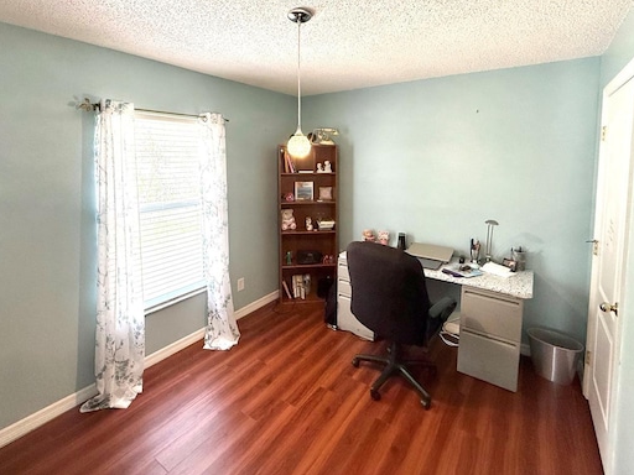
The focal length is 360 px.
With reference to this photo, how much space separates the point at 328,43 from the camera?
2.26 metres

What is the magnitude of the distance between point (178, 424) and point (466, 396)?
6.01ft

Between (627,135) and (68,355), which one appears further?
(68,355)

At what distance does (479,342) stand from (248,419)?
1.65 meters

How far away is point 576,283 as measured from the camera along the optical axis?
270cm

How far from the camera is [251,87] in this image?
3.40 m

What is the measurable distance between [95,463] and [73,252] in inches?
46.4

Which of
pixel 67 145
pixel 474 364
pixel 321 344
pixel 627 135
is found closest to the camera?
pixel 627 135

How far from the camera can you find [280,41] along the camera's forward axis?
220 centimetres

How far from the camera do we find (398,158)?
3.43 metres

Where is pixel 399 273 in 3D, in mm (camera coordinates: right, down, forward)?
(475, 212, 2100)

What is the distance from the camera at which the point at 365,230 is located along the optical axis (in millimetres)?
3679

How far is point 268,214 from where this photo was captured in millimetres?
3777

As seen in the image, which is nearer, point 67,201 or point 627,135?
point 627,135

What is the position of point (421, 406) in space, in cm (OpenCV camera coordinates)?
(66, 108, 231)

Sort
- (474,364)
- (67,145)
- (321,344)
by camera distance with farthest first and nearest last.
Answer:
(321,344), (474,364), (67,145)

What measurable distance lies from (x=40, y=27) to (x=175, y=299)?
1923 millimetres

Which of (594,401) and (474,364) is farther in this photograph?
(474,364)

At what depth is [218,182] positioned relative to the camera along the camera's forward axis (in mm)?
2929

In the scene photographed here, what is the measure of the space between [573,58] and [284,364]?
3043 millimetres

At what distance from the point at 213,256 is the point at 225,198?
0.50m

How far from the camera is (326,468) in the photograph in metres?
1.84

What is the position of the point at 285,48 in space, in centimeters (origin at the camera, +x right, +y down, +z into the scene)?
(-21, -123, 234)
